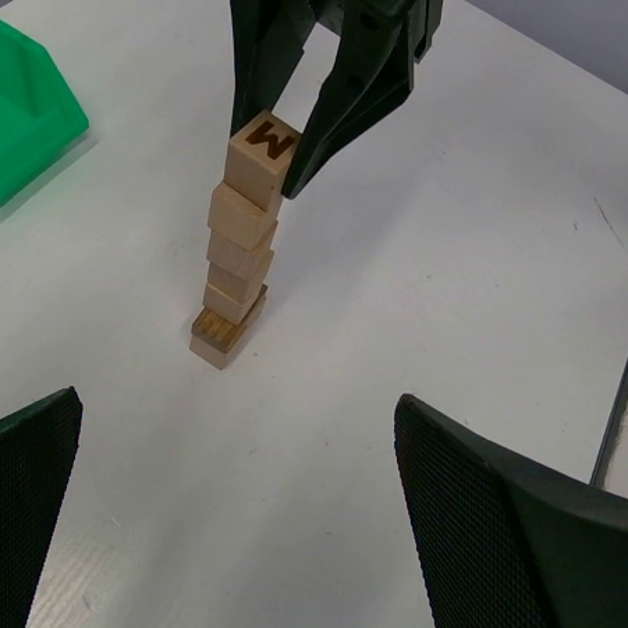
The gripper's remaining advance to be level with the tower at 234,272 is 16 centimeters.
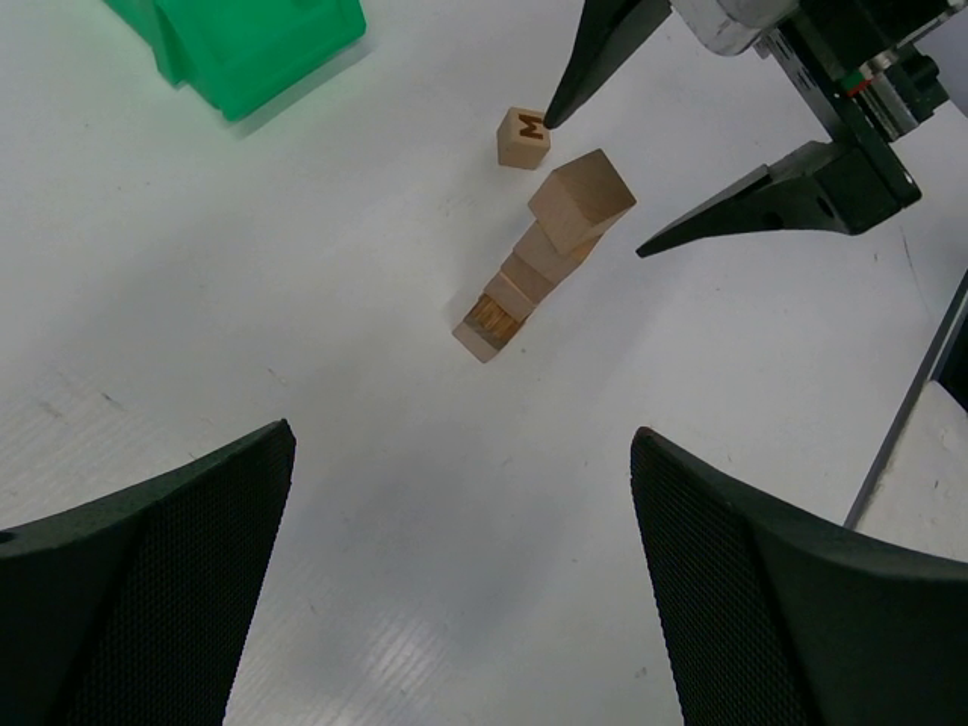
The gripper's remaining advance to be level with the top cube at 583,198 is 13 centimeters.
